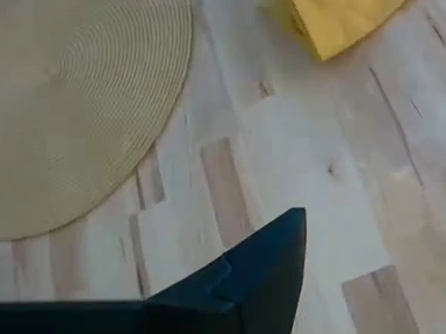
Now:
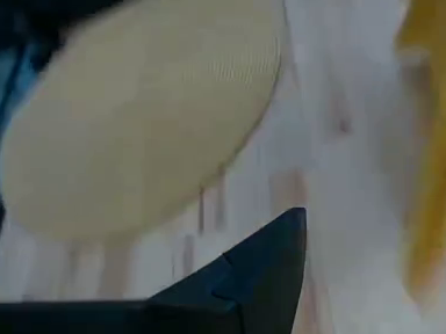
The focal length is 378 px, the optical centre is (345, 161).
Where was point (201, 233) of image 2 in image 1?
[143, 207]
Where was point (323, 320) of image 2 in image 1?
hidden
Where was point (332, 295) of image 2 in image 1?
hidden
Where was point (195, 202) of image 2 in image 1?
[131, 179]
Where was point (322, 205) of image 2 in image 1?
[253, 168]
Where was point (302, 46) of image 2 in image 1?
[213, 6]
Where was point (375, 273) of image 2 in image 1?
[308, 223]
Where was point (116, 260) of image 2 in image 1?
[64, 246]
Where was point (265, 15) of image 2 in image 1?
out of view
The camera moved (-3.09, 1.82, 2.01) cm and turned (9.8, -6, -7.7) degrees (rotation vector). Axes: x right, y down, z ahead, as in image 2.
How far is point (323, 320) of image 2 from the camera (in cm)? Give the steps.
Match in image 1: hidden, so can't triangulate
Estimated depth ≈ 27.2 cm
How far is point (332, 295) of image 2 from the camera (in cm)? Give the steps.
Match in image 1: hidden, so can't triangulate
Estimated depth ≈ 28.0 cm
